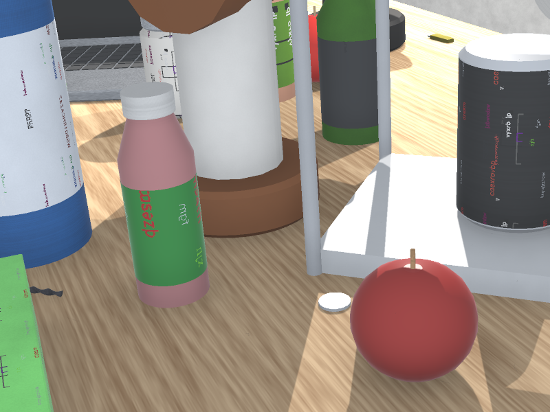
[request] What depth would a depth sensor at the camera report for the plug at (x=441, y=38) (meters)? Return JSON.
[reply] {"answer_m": 1.045}
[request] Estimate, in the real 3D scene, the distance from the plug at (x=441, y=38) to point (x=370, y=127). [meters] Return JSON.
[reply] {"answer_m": 0.346}
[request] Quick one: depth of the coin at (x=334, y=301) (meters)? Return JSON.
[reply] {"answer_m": 0.514}
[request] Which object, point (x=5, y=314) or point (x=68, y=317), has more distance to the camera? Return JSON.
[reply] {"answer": "point (x=68, y=317)"}
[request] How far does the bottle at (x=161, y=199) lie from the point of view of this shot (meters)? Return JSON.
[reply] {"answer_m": 0.496}
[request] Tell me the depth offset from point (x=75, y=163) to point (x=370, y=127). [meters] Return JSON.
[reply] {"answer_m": 0.152}
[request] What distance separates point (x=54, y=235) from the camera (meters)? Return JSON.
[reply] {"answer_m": 0.586}
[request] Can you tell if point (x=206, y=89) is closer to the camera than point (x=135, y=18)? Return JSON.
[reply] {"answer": true}
